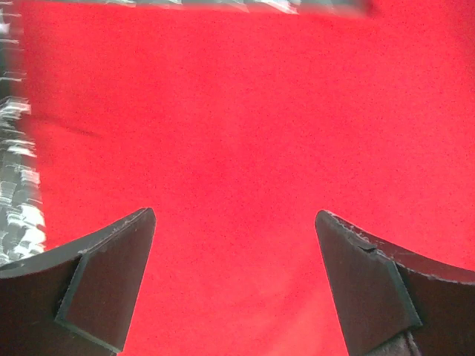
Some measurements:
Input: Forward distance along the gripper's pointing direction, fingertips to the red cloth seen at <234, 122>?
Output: 0.196 m ahead.
